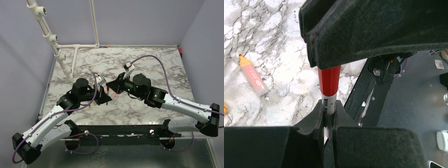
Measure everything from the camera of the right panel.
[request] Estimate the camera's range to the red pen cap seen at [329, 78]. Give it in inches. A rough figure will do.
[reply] I'd estimate 3in.
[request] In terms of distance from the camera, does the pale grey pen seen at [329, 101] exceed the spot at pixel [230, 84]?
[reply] Nope.
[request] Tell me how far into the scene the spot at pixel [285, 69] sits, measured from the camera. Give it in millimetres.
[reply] Maybe 347mm.
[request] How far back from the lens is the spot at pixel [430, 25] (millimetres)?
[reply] It's about 61mm away.
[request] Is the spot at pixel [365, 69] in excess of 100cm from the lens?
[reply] Nope.
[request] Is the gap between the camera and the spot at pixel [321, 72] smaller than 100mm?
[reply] Yep.
